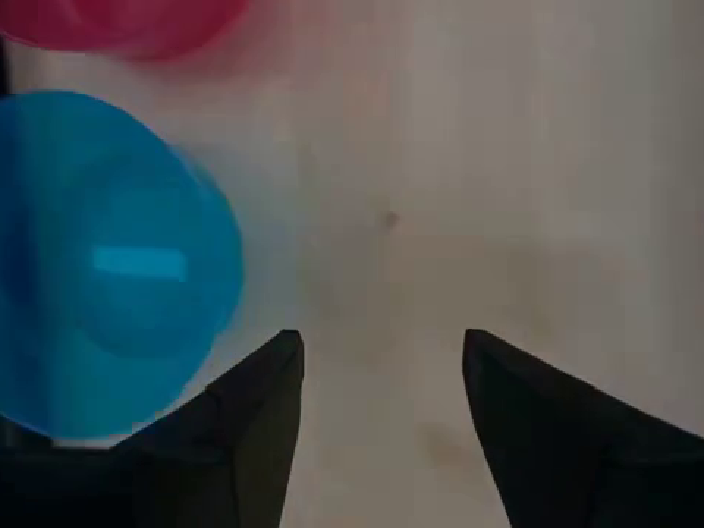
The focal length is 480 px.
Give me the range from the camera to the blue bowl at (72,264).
0.192 meters
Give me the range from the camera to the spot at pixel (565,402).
0.070 meters
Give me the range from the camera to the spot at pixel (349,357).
0.183 meters
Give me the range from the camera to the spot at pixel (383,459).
0.185 meters
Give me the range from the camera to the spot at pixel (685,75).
0.154 meters
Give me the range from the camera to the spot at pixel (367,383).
0.183 meters
